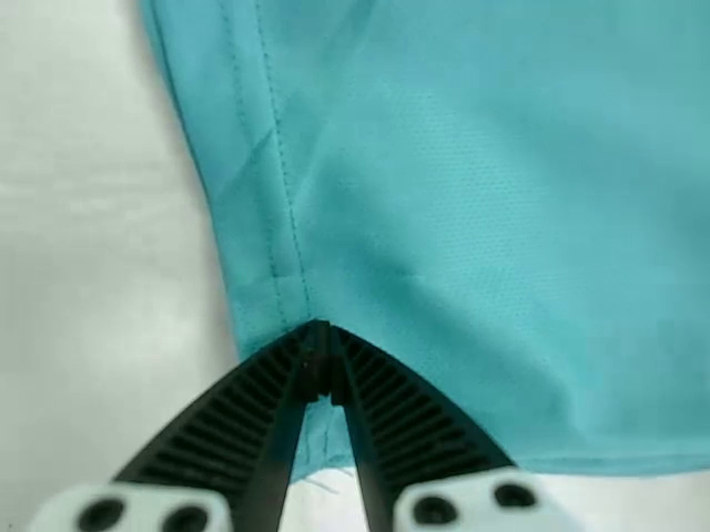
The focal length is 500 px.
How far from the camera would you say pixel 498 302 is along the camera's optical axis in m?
0.134

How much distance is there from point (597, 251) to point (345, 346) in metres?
0.072

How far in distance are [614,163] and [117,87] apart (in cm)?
12.3

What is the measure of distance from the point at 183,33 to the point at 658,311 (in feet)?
0.460

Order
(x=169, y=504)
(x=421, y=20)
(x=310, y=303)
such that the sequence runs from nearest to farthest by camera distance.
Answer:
(x=169, y=504) < (x=421, y=20) < (x=310, y=303)

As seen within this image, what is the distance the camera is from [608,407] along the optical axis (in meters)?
0.145

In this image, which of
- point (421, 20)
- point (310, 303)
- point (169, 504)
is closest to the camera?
point (169, 504)

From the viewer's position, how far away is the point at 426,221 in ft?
0.417

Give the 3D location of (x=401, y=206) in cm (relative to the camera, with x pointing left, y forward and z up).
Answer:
(-1.2, 12.5, 1.5)

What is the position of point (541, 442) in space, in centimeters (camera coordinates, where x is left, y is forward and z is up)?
(-5.5, 14.7, -5.1)

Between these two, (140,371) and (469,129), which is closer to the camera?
(469,129)

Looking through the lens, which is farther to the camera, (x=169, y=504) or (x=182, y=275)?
(x=182, y=275)

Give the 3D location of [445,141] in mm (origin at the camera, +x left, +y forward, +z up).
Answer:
(-22, 122, 31)

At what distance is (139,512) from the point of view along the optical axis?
7.1 cm

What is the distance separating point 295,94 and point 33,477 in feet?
0.477

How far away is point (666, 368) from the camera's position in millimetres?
143

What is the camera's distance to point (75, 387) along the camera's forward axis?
148 mm

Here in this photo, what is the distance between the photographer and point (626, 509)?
6.21 inches

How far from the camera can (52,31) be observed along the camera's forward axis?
0.117 meters

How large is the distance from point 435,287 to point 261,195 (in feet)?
0.166

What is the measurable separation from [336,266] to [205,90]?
53 millimetres

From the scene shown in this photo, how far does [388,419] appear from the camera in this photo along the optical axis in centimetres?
9.4

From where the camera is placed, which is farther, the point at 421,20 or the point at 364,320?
the point at 364,320
